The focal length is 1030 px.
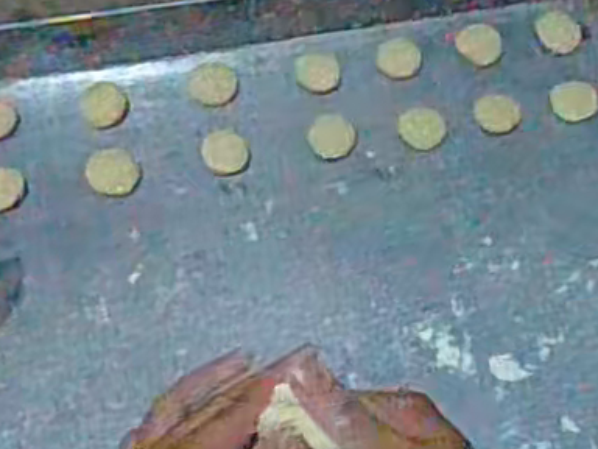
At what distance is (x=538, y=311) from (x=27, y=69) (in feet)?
1.323

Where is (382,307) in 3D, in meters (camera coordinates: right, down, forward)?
(0.055, 0.055, 0.676)

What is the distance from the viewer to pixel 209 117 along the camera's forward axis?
745 mm

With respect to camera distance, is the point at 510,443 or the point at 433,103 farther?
the point at 433,103

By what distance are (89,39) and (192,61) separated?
0.267 ft

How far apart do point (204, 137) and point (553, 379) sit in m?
0.292

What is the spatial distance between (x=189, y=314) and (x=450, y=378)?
17.4 centimetres

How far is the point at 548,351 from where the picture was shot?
2.172ft

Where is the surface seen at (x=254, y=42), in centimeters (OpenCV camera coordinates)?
(-3.3, -13.5, 78.0)

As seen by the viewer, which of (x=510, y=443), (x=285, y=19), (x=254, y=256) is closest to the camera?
(x=510, y=443)

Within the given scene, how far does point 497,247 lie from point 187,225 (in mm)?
211

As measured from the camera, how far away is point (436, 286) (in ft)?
2.232

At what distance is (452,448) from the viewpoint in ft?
2.048

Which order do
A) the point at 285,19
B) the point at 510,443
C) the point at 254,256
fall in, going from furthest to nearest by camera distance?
the point at 285,19, the point at 254,256, the point at 510,443

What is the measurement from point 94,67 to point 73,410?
0.861ft

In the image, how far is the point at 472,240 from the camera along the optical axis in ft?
2.303

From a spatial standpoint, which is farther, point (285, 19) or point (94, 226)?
point (285, 19)

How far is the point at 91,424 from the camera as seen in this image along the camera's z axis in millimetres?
641

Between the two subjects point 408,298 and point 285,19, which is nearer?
point 408,298

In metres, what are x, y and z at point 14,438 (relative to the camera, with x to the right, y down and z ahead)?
(-0.174, 0.131, 0.632)

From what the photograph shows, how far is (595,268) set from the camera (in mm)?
690

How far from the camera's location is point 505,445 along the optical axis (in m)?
0.628

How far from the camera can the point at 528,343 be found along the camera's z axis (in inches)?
26.18
